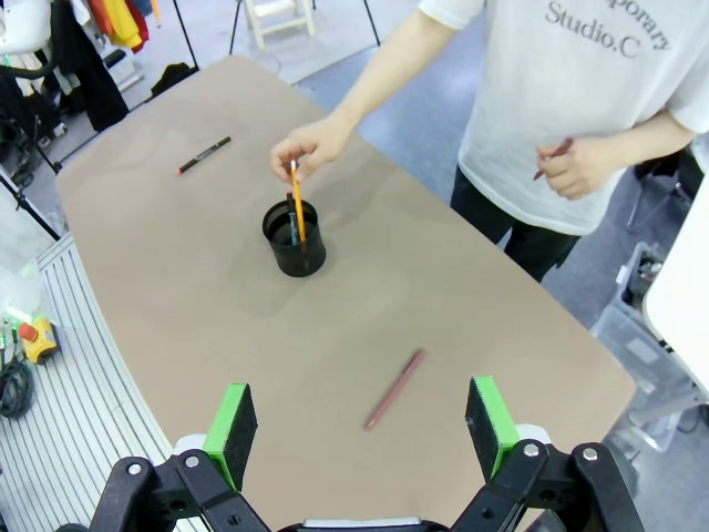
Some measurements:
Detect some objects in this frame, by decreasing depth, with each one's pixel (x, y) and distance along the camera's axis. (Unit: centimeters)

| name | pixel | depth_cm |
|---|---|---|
| clear plastic bin | [620, 299] | 137.1 |
| clear plastic bin | [653, 368] | 134.9 |
| yellow emergency stop box | [39, 338] | 69.4 |
| black pen cup | [298, 258] | 58.7 |
| pink pencil | [418, 355] | 56.5 |

